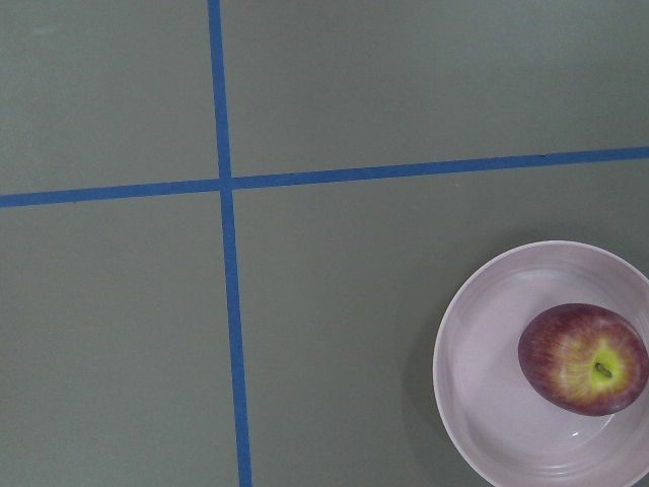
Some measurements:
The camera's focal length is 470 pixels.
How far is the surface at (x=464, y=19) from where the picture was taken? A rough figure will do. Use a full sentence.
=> The depth of the surface at (x=464, y=19) is 41 centimetres.
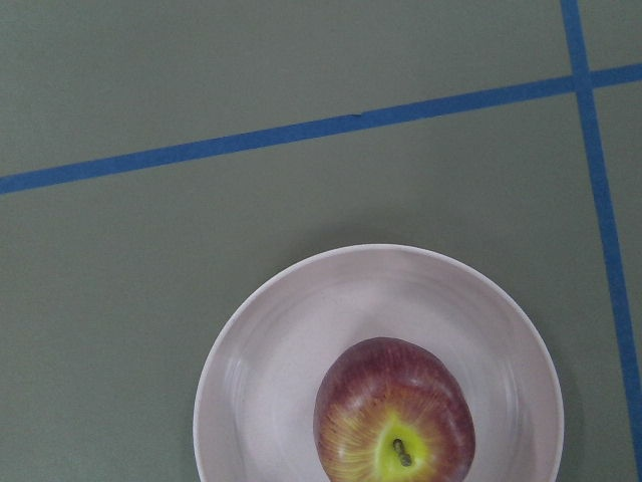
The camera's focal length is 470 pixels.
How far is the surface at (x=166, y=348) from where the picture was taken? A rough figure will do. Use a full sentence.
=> The depth of the surface at (x=166, y=348) is 27 centimetres.
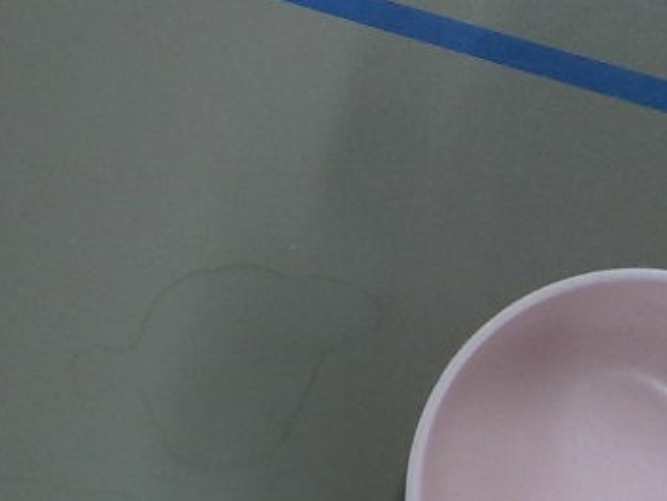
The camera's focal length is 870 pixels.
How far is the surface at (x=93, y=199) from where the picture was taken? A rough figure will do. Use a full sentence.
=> The depth of the surface at (x=93, y=199) is 31 centimetres.
